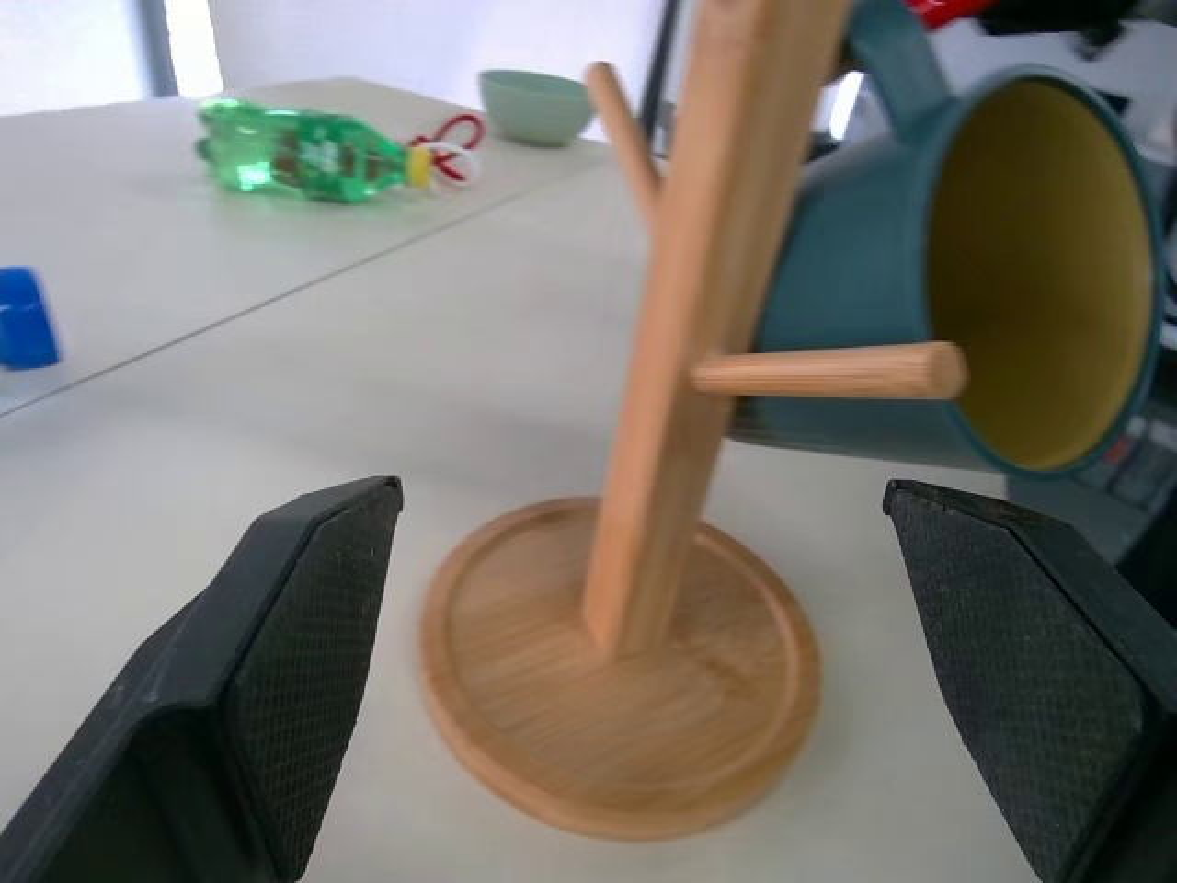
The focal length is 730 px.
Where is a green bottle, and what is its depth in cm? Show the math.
Position in the image: (317, 155)
Opposite edges: (202, 141), (428, 166)
Size in the image = √((428 − 202)² + (166 − 141)²) = 227 px
Actual size ≈ 15.2 cm
Distance from the camera = focal length × actual size ÷ size in the image = 730 × 15.2 ÷ 227 = 48.9 cm
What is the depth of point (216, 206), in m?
0.481
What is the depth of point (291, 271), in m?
0.418
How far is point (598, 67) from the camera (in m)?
0.188
